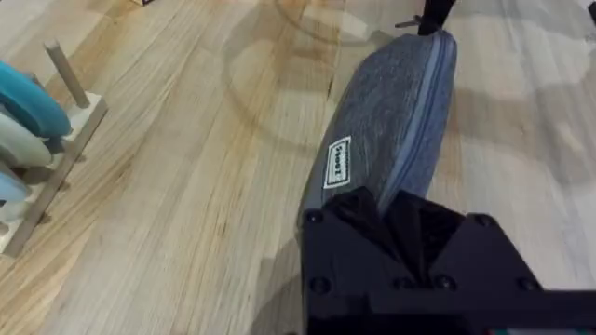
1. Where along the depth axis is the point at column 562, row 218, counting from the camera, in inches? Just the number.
12.0
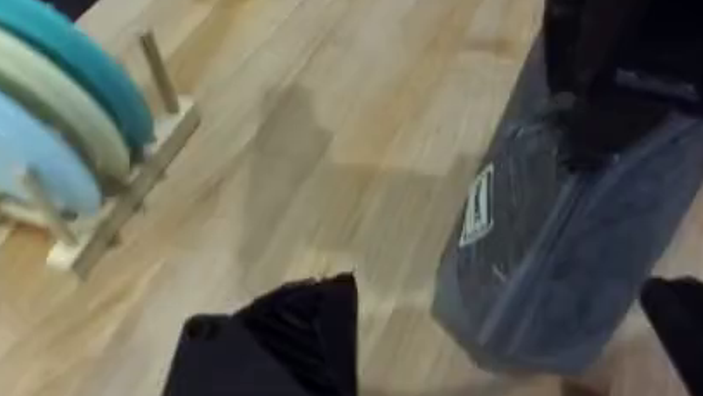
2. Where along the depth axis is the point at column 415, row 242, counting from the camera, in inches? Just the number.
13.1
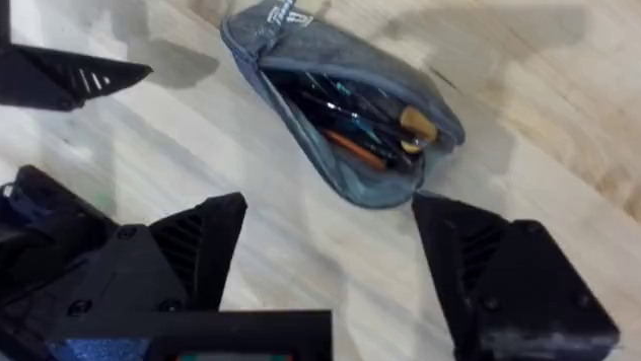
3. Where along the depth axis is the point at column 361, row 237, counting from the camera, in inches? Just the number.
16.6
